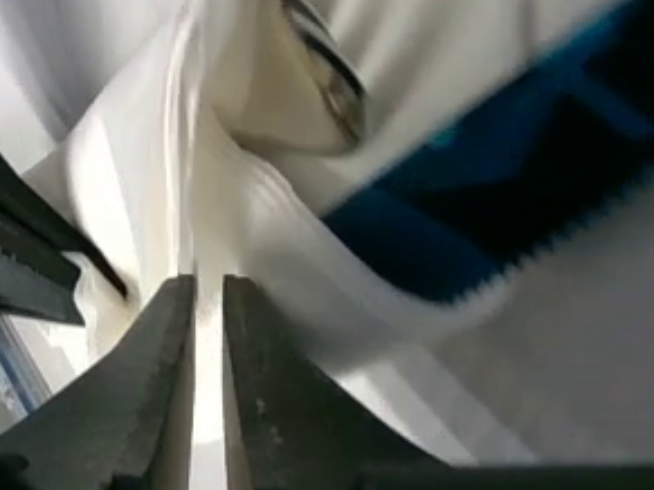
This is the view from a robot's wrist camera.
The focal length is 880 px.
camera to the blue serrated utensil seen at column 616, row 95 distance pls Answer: 8.5 centimeters.
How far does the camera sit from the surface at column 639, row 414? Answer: 10.0 centimeters.
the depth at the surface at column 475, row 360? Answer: 12.1 centimeters.
